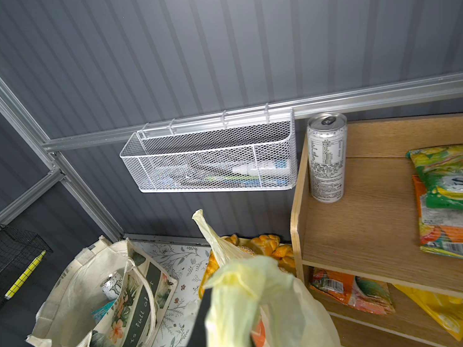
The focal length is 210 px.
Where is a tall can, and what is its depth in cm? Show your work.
Location: (327, 125)
Edge pixels: (327, 112), (327, 202)
Span in pixels = 202 - 112 = 90 px
Actual span: about 14.9 cm
Distance = focal length * actual span / span in pixels = 210 * 14.9 / 90 = 34.8 cm
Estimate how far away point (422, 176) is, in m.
0.35
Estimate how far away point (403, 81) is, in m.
0.37
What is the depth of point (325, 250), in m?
0.33
